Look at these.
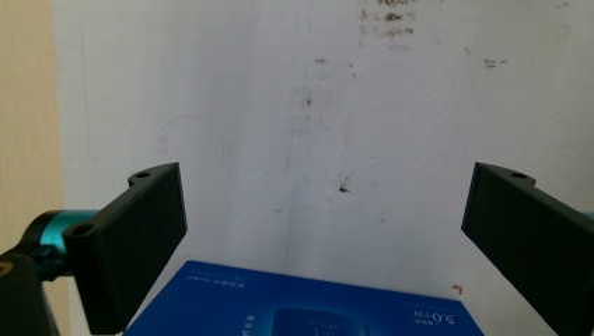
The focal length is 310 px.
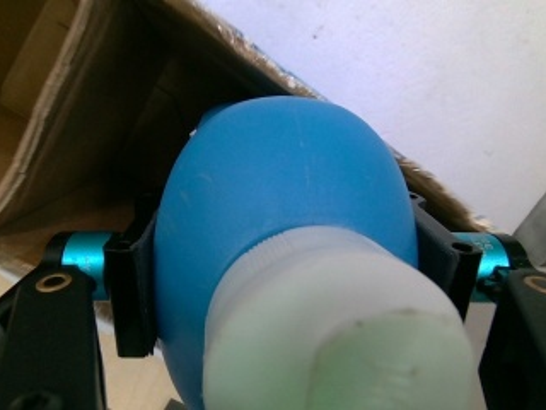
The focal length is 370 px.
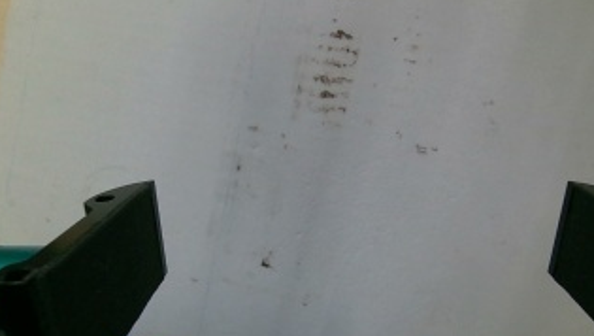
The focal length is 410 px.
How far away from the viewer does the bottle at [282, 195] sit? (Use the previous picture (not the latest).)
7.8 cm.
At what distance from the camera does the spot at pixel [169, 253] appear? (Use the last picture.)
32.0 cm.
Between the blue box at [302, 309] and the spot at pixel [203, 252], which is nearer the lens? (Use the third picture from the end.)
The blue box at [302, 309].
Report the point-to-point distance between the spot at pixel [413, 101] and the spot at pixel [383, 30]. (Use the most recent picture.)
5.6 cm.
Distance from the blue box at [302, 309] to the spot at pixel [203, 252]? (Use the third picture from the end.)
10.0 cm.
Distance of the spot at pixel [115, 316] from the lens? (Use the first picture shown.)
6.5 cm.
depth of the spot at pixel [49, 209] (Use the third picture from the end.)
27.3 cm.
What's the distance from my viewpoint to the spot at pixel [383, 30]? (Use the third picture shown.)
30.2 cm.
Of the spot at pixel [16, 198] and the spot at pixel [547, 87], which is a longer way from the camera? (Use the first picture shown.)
The spot at pixel [16, 198].
